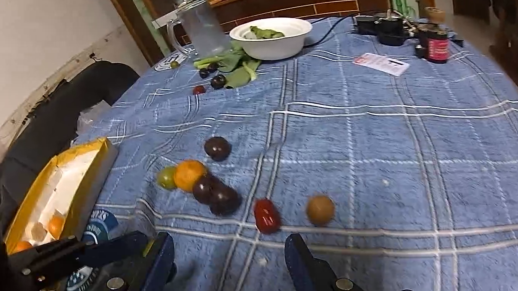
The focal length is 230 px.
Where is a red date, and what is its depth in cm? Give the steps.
Location: (266, 215)
Edge pixels: (255, 218), (279, 214)
Apparent size = √((279 - 255)² + (218 - 214)²) = 24 px
True size ≈ 1.8 cm
Distance = focal length × true size / apparent size = 230 × 1.8 / 24 = 17.2 cm
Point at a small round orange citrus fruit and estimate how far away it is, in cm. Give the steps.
Location: (190, 170)
Edge pixels: (178, 186), (197, 161)
Apparent size = √((197 - 178)² + (186 - 161)²) = 31 px
True size ≈ 3.2 cm
Distance = focal length × true size / apparent size = 230 × 3.2 / 31 = 23.7 cm
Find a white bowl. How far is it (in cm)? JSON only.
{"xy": [268, 49], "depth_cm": 34.5}
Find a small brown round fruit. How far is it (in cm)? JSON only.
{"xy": [321, 208], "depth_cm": 15.3}
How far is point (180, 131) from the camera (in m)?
0.330
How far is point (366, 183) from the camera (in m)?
0.168
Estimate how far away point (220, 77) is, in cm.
37.9
